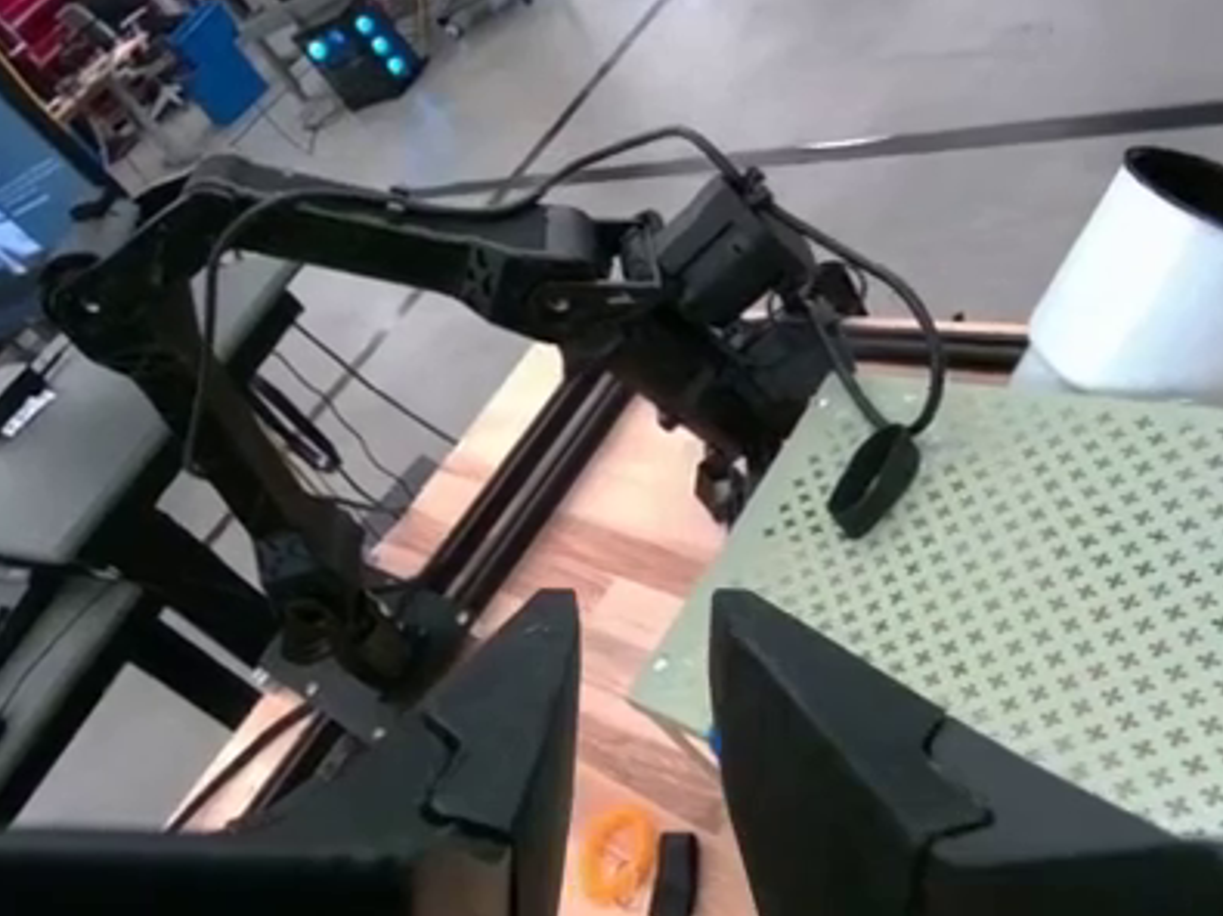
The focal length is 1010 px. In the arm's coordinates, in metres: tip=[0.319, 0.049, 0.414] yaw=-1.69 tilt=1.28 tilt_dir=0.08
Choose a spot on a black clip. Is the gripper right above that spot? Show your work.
Black clip: at (880, 468)
Spot straight below the gripper: below the image
Offset right in the image ≈ -0.005 m
Offset up in the image ≈ 0.284 m
Image right, in the arm's axes = (cos(yaw), sin(yaw)) = (cos(-1.69), sin(-1.69)) = (-0.119, -0.993)
Image up, in the arm's axes = (-sin(yaw), cos(yaw)) = (0.993, -0.119)
Move = offset right · image right + offset up · image up = -0.005 · (-0.119, -0.993) + 0.284 · (0.993, -0.119) = (0.283, -0.029) m
Goal = tip + move = (0.319, 0.049) + (0.283, -0.029) = (0.602, 0.020) m
Length of the move = √(0.283² + (-0.029)²) = 0.284 m
Lined up (within 0.02 m)? 0.284 ≥ 0.02, so no
